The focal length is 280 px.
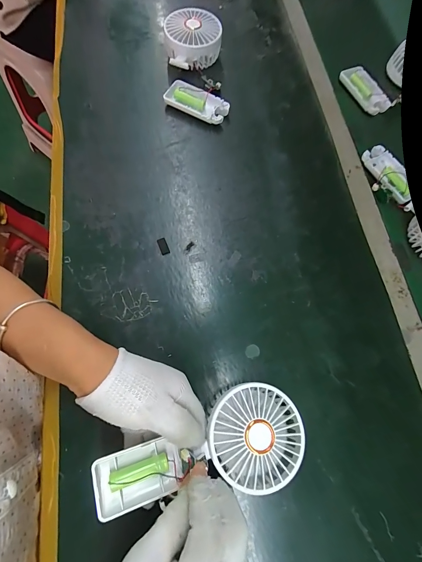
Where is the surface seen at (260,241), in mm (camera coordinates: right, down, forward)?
(65, -52, 362)

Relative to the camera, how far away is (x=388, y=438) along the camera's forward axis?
28.5cm

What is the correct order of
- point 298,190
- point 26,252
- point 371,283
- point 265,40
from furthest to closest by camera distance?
point 26,252
point 265,40
point 298,190
point 371,283

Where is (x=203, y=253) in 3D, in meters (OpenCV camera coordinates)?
(-0.010, -0.034, 0.351)

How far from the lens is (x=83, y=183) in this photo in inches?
14.90

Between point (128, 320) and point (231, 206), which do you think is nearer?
point (128, 320)

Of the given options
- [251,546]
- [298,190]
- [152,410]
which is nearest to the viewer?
[152,410]

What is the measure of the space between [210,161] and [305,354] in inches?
11.45

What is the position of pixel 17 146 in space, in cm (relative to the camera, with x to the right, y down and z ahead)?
(-82.1, -57.1, 117.2)

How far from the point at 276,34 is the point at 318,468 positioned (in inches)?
25.93

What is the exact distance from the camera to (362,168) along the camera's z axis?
0.41 meters

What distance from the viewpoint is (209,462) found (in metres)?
0.25

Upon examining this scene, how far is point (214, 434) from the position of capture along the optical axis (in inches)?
9.56

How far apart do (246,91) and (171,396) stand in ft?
1.56

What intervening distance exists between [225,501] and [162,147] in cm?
41.8

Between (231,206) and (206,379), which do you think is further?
(231,206)

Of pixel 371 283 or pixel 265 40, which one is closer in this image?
pixel 371 283

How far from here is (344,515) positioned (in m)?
0.27

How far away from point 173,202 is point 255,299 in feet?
0.56

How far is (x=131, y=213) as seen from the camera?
365 mm

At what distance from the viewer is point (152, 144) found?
402 millimetres

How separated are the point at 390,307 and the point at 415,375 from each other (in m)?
0.08

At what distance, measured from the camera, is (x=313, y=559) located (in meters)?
0.26
